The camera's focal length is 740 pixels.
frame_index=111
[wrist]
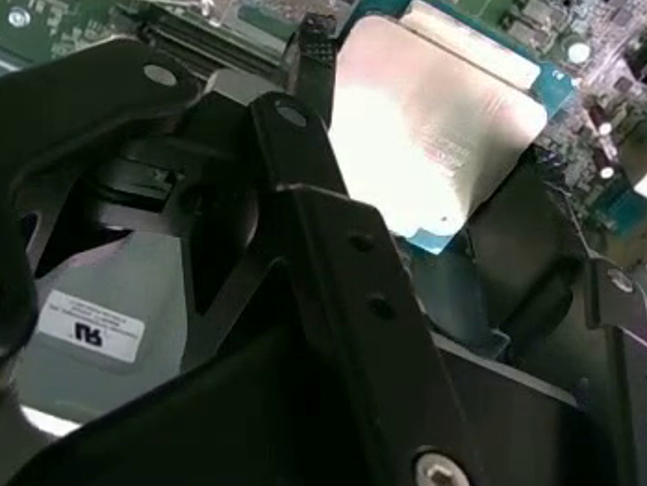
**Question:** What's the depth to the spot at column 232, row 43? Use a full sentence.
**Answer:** The camera is separated from the spot at column 232, row 43 by 281 millimetres.

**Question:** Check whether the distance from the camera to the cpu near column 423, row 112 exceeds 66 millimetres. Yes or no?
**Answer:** yes

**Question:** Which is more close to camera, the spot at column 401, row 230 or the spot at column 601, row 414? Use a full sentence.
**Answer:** Looking at the spot at column 401, row 230 and the spot at column 601, row 414, the camera sits closer to the spot at column 601, row 414.

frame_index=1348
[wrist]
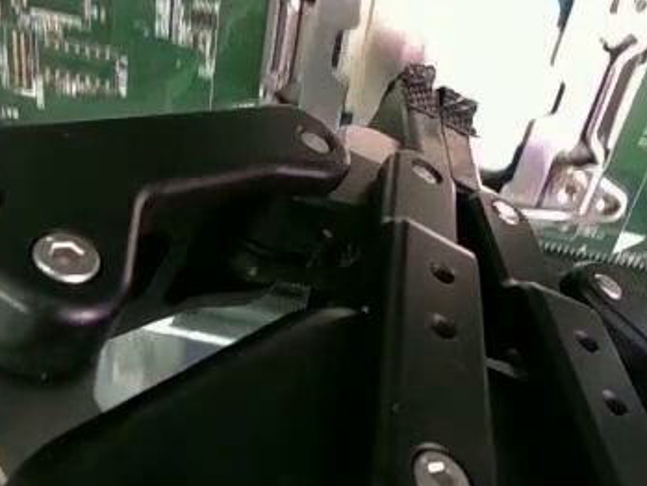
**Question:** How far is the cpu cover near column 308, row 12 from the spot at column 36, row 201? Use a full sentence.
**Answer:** Measured point to point, the cpu cover near column 308, row 12 and the spot at column 36, row 201 are 95 millimetres apart.

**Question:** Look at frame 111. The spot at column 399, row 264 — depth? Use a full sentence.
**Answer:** The distance from the camera to the spot at column 399, row 264 comes out to 86 millimetres.

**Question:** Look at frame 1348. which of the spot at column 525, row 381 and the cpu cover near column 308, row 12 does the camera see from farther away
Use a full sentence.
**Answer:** Between the spot at column 525, row 381 and the cpu cover near column 308, row 12, the one lying at greater depth is the cpu cover near column 308, row 12.

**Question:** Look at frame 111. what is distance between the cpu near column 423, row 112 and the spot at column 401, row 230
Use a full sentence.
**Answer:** From the cpu near column 423, row 112 to the spot at column 401, row 230 it is 30 millimetres.

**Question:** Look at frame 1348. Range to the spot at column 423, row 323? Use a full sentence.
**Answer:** The distance between the lens and the spot at column 423, row 323 is 81 millimetres.

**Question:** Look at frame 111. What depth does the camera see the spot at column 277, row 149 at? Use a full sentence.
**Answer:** Seen from the camera, the spot at column 277, row 149 lies at a depth of 99 millimetres.

